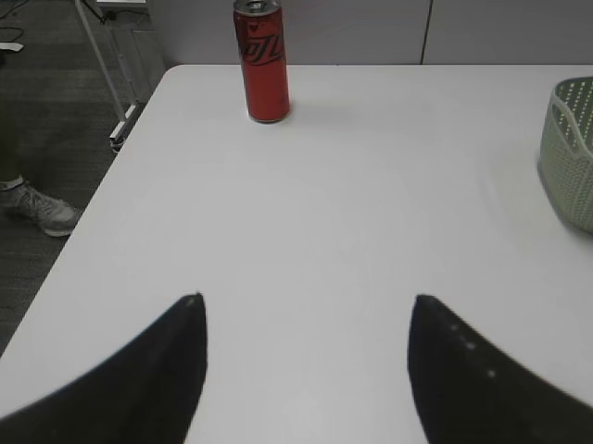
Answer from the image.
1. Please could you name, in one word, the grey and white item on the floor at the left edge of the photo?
Shoe
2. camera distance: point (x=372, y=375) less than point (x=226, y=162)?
Yes
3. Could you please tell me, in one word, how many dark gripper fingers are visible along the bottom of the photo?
Two
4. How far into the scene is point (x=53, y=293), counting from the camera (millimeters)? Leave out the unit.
398
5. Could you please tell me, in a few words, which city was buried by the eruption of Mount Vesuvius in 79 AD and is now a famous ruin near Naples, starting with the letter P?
The Roman city of Pompeii
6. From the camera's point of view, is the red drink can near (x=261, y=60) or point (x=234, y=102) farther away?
point (x=234, y=102)
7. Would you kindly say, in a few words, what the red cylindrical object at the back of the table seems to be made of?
Thin metal, likely aluminium
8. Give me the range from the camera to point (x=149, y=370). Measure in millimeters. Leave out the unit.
81
